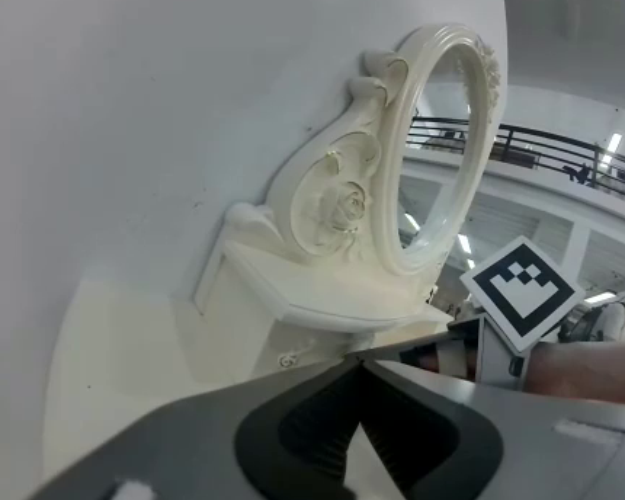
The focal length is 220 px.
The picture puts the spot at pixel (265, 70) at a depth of 8.1 in.
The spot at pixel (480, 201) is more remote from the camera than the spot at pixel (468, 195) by 77.8 in.
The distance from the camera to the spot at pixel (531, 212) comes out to 75.3 in.
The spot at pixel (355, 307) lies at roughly 8.2 in from the camera.
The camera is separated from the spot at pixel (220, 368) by 6.9 in.
